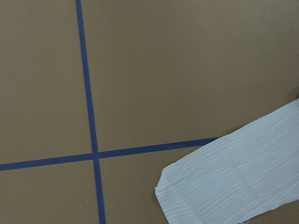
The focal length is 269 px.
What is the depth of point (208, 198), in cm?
40.5
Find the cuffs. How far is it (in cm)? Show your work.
Position in the image: (233, 184)
Opposite edges: (228, 135), (273, 209)
Size in pixels = √((273 − 228)² + (209 − 135)²) = 87 px
Real size ≈ 12.5 cm
Depth = focal length × real size ÷ size in pixels = 269 × 12.5 ÷ 87 = 38.6 cm
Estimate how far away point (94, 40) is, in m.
0.457
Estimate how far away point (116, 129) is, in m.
0.428
